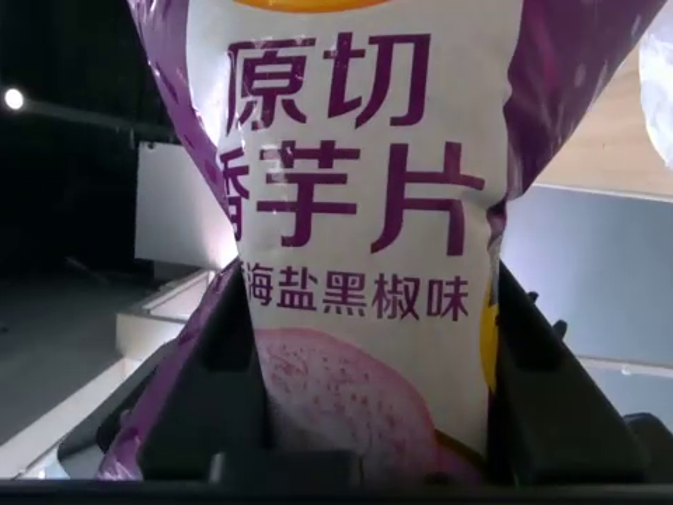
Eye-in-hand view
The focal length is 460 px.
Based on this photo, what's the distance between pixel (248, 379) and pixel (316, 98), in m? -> 0.047 metres
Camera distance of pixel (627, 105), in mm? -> 539 millimetres
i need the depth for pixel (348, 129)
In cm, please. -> 7.0 centimetres
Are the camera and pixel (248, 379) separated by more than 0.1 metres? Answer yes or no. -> no
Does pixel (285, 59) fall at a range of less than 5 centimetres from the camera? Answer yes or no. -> no
